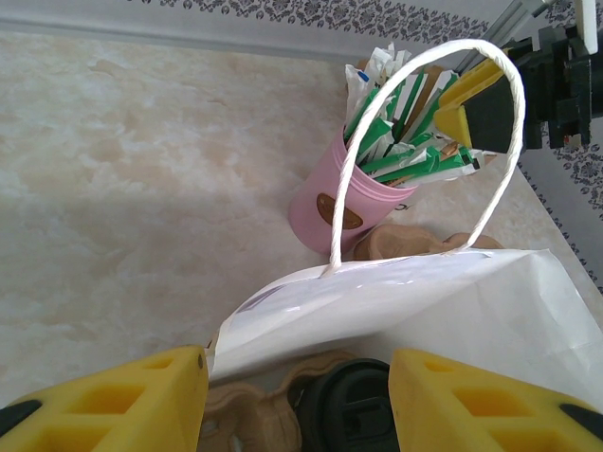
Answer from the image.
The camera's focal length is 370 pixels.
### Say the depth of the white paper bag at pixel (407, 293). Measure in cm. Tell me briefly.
That's 24.9 cm.

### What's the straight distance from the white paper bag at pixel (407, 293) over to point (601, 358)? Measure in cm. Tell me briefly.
About 10.5 cm, straight-line.

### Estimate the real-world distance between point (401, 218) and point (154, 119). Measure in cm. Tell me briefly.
Roughly 37.9 cm.

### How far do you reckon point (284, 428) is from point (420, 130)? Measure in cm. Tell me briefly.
I get 32.1 cm.

